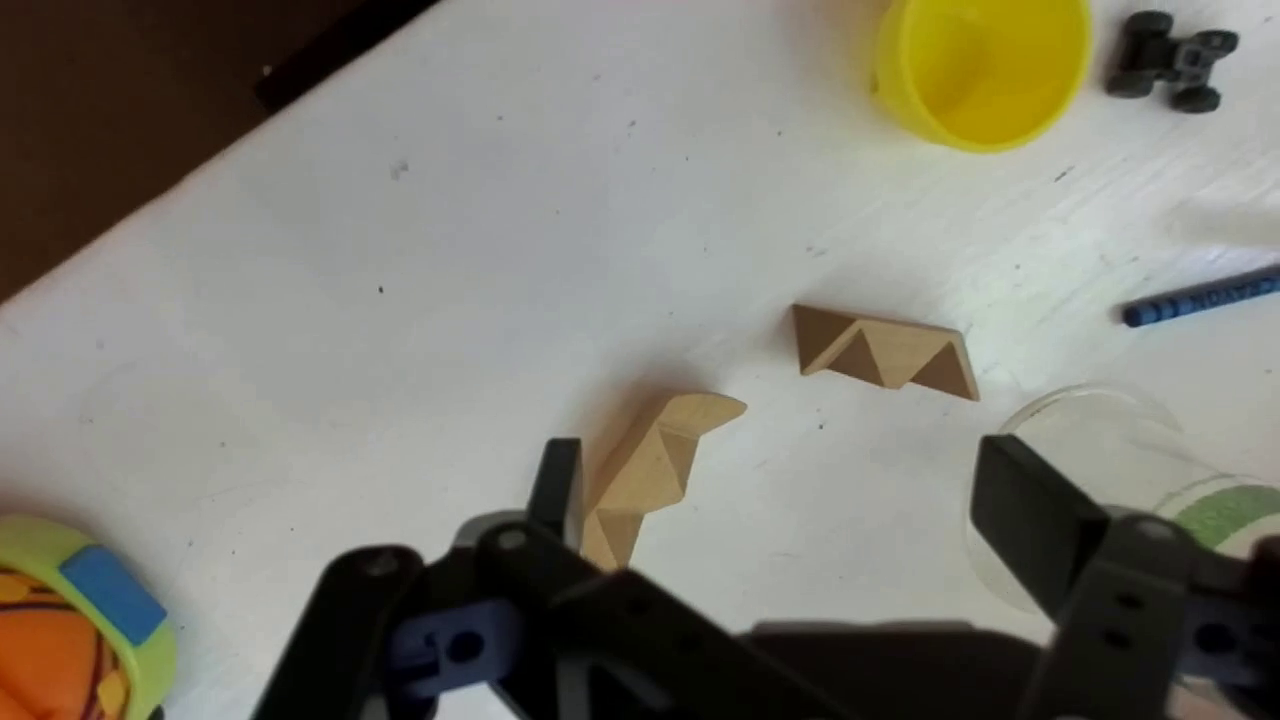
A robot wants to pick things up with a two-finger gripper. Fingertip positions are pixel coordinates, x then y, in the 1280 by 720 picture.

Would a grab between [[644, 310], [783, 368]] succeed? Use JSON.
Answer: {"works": false, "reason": "slips"}

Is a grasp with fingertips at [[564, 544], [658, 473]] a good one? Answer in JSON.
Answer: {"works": false, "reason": "finger_hits_object"}

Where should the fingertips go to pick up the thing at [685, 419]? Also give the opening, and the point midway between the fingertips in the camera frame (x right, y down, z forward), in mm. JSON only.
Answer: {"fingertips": [[598, 417], [707, 484]], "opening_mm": 45, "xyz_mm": [3, 29, 245]}

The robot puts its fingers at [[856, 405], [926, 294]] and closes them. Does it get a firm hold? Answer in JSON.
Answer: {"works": true}

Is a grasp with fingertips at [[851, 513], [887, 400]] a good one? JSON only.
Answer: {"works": false, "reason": "misses"}

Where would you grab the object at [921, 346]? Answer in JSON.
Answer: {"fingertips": [[865, 406], [896, 284]]}

